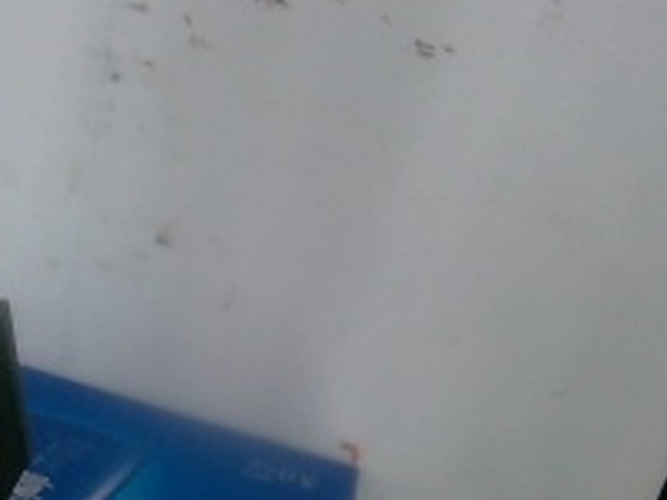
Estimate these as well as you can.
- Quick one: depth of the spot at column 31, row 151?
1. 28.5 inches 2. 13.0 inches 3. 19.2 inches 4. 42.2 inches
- 2
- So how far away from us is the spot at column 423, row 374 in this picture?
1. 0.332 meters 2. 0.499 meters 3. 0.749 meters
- 1
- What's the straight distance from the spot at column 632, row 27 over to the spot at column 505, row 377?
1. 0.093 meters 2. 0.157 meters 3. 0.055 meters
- 2
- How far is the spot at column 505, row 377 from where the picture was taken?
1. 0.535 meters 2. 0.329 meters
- 2
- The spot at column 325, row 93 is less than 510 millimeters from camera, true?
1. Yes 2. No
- 1
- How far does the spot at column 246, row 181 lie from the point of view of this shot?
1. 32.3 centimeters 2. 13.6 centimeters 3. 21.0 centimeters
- 1
